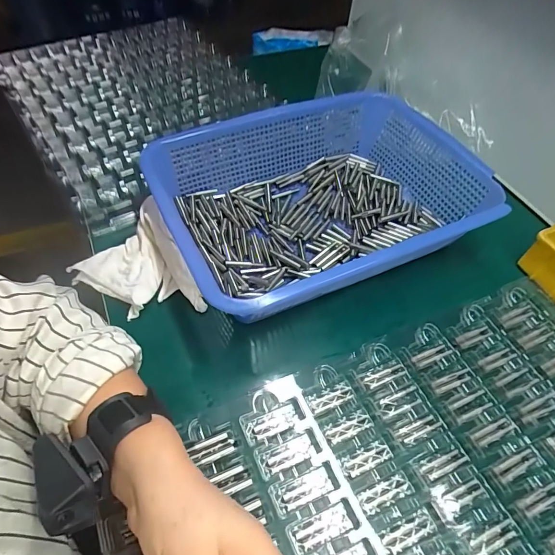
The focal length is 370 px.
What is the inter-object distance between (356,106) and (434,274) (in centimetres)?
25.9

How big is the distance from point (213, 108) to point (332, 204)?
28.9cm

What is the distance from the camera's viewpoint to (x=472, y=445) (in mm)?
330

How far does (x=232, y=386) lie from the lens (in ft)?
1.179

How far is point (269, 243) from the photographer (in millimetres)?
471

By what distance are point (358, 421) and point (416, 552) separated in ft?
0.345

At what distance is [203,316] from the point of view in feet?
1.315

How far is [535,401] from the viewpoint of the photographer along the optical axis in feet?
1.177

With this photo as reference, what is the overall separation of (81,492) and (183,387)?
0.143 m

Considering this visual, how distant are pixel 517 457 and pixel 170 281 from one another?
0.379 m

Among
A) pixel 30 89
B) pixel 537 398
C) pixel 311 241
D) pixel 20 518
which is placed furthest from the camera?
pixel 30 89

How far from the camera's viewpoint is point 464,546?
27.8 centimetres

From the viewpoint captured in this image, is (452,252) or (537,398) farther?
(452,252)

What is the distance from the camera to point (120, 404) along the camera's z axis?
0.249 m

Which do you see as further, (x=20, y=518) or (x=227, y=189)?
(x=227, y=189)

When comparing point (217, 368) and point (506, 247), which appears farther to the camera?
point (506, 247)

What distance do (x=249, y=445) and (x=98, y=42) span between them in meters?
0.793

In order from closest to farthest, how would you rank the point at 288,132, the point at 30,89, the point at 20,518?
the point at 20,518, the point at 288,132, the point at 30,89

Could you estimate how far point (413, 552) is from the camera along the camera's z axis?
271mm

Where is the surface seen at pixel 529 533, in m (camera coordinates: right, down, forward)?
(0.200, 0.204, 0.287)

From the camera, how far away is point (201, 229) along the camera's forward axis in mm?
466

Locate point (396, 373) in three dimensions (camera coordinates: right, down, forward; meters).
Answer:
(0.117, 0.096, 0.366)

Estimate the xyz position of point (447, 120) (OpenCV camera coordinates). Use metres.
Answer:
(0.235, -0.215, 0.555)
